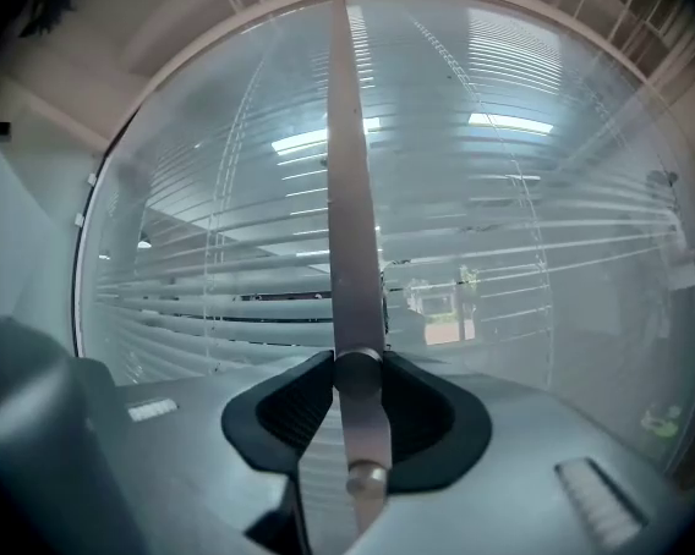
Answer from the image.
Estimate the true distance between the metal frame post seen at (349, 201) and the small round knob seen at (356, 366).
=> Approximately 114 mm.
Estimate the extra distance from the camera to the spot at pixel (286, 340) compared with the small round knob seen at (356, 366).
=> Approximately 69 mm.
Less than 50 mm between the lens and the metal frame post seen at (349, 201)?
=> No.
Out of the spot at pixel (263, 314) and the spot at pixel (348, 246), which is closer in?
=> The spot at pixel (348, 246).
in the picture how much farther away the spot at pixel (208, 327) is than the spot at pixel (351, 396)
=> Approximately 86 mm.
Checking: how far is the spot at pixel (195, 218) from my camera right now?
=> Approximately 220 mm.
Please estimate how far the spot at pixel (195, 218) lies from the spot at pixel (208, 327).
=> Approximately 155 mm.
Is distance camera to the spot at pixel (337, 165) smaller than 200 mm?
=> Yes.
